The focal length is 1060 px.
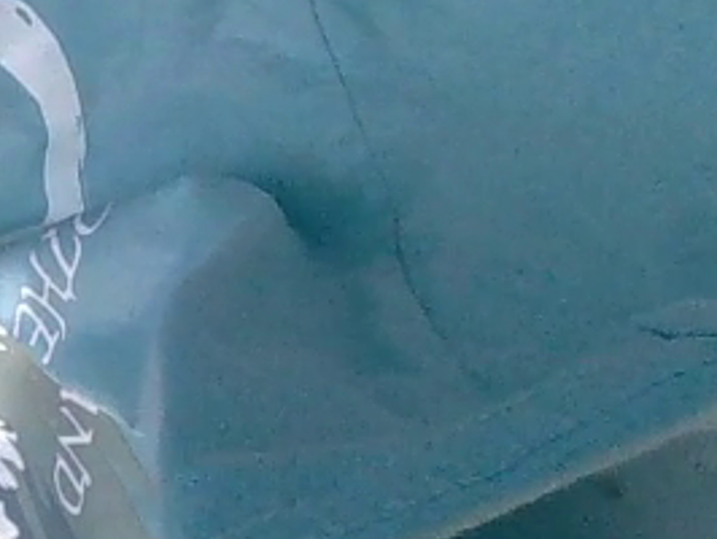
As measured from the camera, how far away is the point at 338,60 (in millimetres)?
264

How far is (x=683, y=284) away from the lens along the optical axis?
0.761ft

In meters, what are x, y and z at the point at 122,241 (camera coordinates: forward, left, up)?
(0.259, 0.059, 0.007)

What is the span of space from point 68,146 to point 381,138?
0.098 metres

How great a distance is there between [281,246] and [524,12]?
3.00 inches

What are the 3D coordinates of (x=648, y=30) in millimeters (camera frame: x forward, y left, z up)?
(236, -60, 50)

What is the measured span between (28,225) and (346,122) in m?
0.108

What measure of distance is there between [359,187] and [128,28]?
0.084 metres

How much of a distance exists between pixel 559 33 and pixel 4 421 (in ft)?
0.659

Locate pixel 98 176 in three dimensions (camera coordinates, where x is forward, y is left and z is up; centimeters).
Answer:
(29.6, 7.5, 2.7)

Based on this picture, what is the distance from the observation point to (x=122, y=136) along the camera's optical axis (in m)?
0.291

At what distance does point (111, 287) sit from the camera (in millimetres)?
260

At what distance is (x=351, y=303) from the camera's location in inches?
9.93

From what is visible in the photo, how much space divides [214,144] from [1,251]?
0.070m

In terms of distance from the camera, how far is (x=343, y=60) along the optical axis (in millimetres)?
264

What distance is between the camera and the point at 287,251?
25.2 centimetres

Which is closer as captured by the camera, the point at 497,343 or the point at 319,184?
the point at 497,343

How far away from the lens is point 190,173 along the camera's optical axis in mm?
281

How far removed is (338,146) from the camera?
0.265m
